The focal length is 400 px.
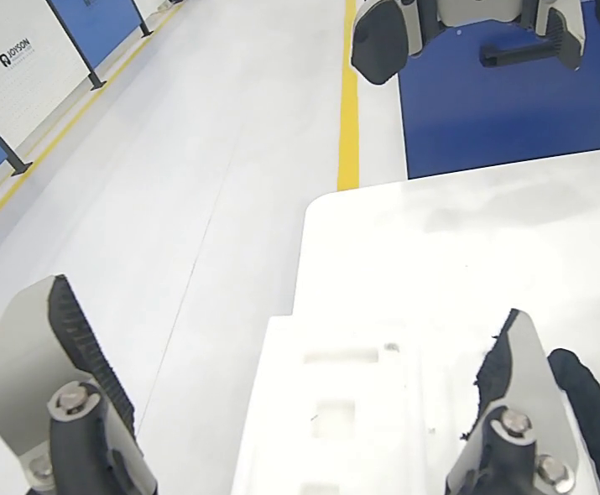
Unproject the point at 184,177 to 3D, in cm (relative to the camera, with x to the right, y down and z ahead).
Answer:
(-64.1, -38.5, 226.5)

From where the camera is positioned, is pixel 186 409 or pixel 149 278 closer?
pixel 186 409

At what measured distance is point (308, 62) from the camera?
291.5 centimetres

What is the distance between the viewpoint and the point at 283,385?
1.598ft

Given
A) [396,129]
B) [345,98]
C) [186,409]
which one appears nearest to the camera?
[186,409]

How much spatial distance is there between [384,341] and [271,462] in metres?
0.197

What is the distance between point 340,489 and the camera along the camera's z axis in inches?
14.97

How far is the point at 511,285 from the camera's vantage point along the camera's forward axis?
543mm

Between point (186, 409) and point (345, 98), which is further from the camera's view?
point (345, 98)

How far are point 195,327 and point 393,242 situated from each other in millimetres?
996

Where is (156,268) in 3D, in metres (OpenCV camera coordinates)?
(-0.628, 0.093, 1.750)

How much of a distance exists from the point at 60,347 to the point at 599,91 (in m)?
0.862

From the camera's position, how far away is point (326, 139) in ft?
7.003

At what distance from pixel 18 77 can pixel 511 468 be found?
157.76 inches

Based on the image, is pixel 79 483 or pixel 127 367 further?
pixel 127 367

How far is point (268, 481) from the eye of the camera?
40.1cm

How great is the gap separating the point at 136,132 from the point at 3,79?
1.130 meters

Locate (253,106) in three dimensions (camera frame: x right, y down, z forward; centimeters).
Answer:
(-29.4, -89.1, 265.2)

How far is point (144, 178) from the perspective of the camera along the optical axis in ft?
7.794

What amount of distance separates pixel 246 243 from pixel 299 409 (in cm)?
128.4

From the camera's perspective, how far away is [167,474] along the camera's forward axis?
106.3 centimetres

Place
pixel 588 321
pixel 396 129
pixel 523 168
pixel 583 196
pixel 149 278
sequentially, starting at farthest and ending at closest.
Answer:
pixel 396 129 → pixel 149 278 → pixel 523 168 → pixel 583 196 → pixel 588 321

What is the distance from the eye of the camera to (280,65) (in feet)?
9.945
